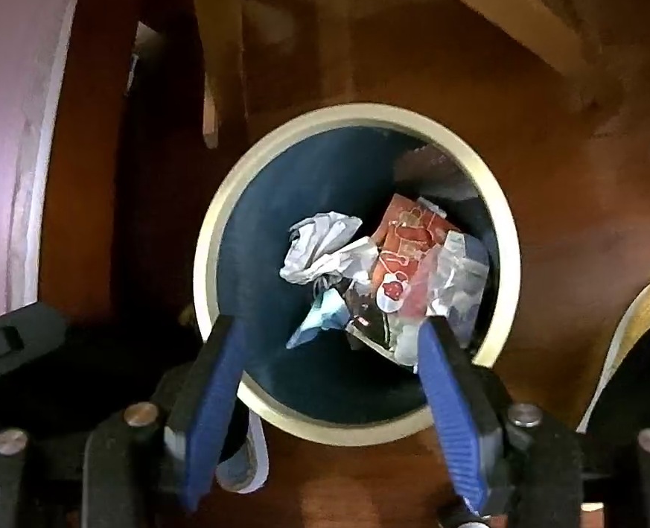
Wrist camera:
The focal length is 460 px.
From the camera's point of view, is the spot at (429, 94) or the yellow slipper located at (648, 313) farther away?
The spot at (429, 94)
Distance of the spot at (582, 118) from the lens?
Approx. 47.3 centimetres
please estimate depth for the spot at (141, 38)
Approx. 74.7 centimetres
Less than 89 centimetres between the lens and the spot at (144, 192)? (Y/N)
Y
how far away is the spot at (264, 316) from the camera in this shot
Approx. 40.8 centimetres
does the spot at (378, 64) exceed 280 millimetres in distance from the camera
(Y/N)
Y
